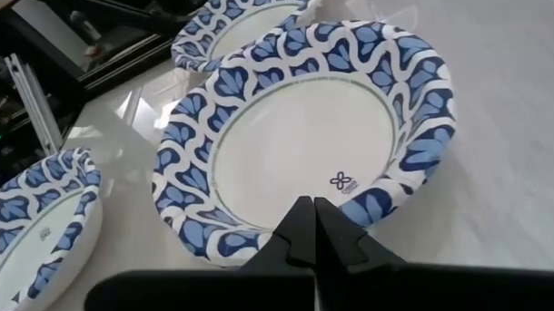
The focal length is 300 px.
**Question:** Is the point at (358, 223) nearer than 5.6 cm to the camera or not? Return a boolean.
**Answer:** false

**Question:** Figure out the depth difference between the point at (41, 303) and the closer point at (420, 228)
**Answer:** 4.1 cm

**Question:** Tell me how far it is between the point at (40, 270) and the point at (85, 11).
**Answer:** 34.3 cm

